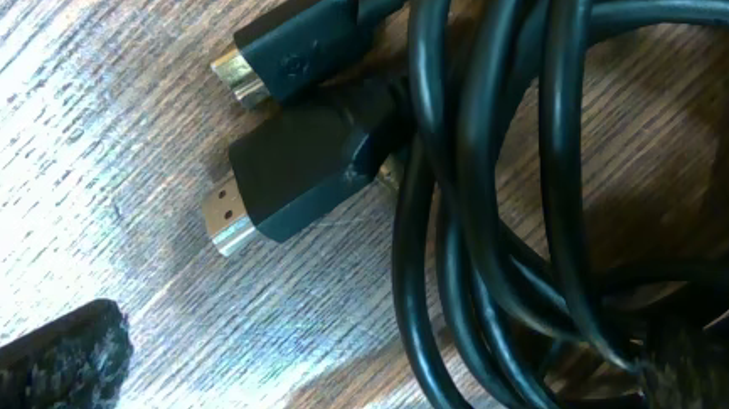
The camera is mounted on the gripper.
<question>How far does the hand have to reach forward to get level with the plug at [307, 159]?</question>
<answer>0.5 inches ahead.</answer>
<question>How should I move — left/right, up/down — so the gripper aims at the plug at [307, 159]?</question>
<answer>0.5 inches to the left and 1.1 inches up to line up with the plug at [307, 159].</answer>
